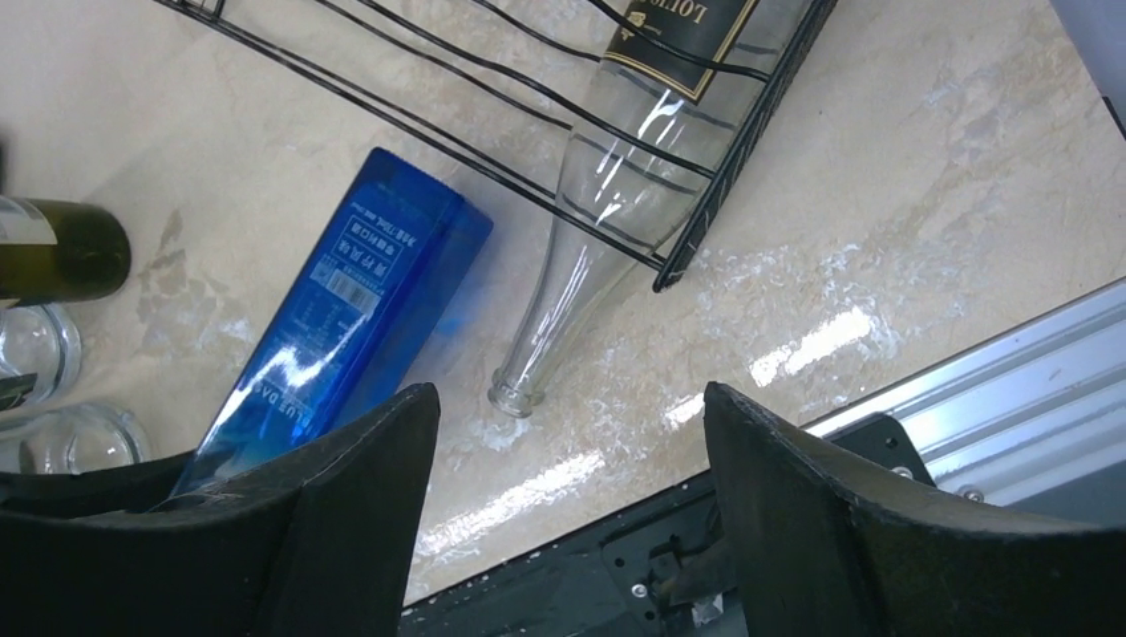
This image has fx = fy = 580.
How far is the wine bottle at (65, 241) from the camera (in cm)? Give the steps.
Actual size ≈ 6.8 cm
Edge pixels: (65, 203), (65, 300)
Size in the image = 300 - 203 = 97 px
Distance = focal length * actual size / size in the image = 580 * 6.8 / 97 = 40.7 cm
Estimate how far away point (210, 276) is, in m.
0.42
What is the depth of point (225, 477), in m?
0.30
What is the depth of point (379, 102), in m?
0.38
